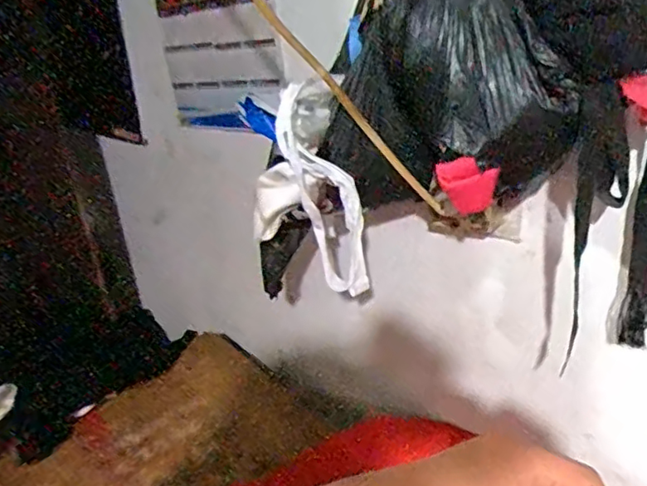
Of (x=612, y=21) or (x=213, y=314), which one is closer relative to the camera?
(x=612, y=21)

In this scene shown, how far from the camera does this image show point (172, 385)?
1012 mm

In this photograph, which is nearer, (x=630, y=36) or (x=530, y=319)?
(x=630, y=36)

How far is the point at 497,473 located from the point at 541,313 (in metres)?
0.504

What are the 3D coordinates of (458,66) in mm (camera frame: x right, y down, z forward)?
(130, -170, 568)

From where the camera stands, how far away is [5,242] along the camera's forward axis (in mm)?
970

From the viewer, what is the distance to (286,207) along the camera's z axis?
2.438 ft

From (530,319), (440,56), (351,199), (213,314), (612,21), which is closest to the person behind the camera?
(612,21)

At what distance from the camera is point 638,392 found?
2.251 ft

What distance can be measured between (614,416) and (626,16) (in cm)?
47.5

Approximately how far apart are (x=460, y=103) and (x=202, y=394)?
691mm

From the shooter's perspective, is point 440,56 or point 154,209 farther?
point 154,209

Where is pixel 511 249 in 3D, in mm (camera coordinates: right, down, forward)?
(242, 8, 751)

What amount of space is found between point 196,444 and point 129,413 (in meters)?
0.119

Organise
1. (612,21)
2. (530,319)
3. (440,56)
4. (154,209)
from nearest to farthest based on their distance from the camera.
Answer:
(612,21) → (440,56) → (530,319) → (154,209)

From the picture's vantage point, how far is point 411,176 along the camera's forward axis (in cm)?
69.4

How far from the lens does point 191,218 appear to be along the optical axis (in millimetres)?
1337

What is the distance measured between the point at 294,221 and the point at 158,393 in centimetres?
42.0

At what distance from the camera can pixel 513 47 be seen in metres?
0.527

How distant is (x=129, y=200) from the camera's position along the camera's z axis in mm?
1303

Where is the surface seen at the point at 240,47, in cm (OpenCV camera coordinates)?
(-12.9, -30.4, 93.5)

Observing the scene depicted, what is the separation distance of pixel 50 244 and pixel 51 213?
74mm

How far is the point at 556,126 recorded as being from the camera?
0.546m
